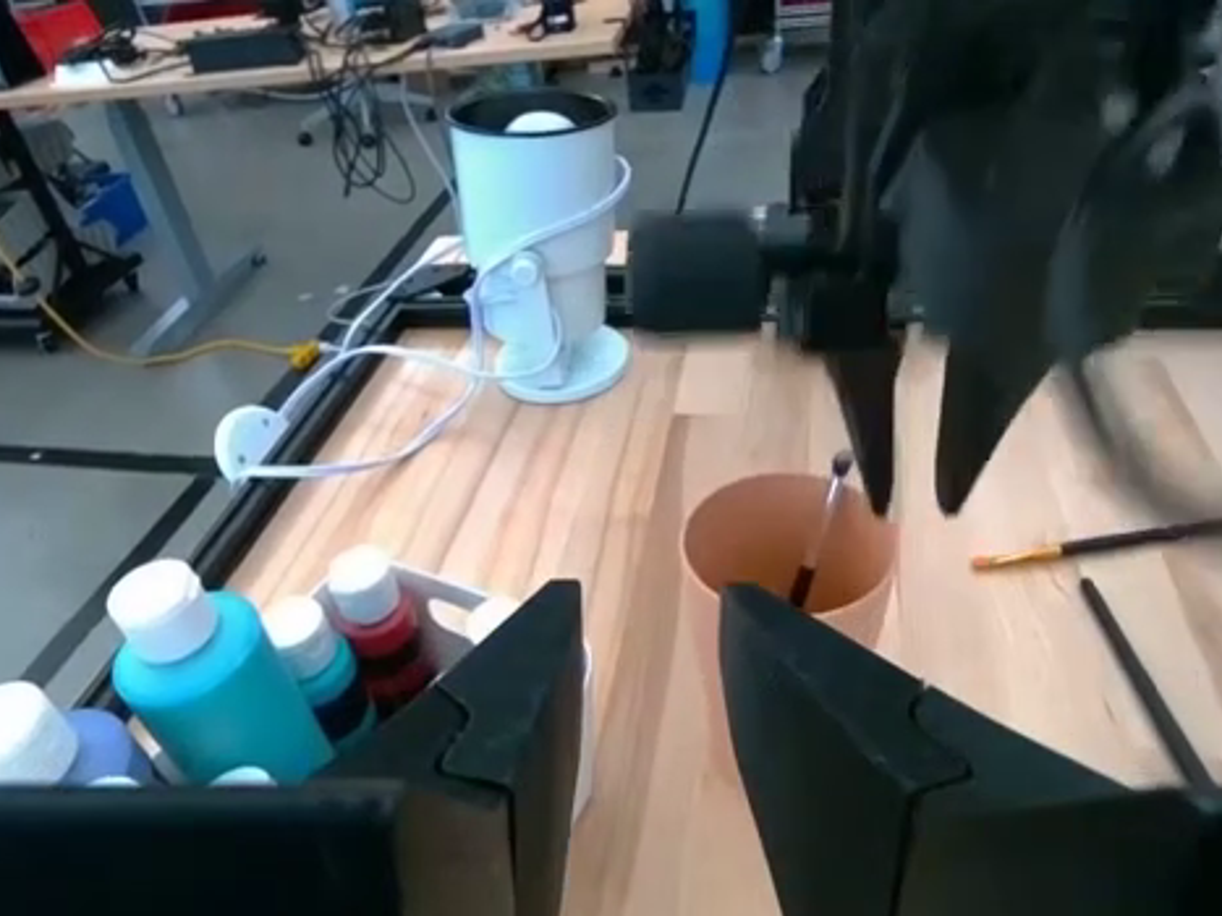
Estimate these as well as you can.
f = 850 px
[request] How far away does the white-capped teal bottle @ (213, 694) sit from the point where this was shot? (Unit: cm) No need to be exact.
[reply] 27
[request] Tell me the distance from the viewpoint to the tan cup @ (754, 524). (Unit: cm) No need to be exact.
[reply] 33
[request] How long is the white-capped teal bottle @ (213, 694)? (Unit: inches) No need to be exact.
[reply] 3
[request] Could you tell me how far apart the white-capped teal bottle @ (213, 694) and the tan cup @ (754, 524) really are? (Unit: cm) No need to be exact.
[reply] 20
